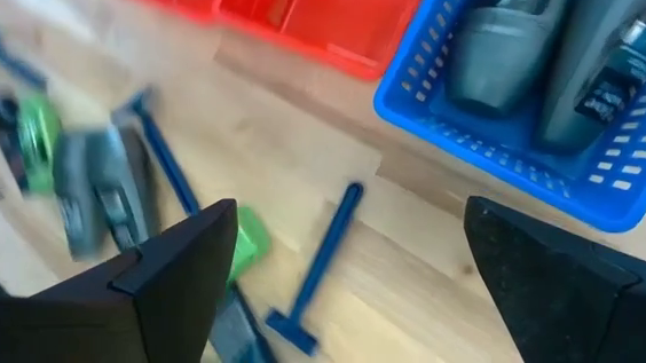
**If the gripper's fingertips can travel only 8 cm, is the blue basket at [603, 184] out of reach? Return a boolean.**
true

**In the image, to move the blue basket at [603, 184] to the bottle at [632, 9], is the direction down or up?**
up

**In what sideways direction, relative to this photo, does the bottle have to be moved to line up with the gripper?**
left

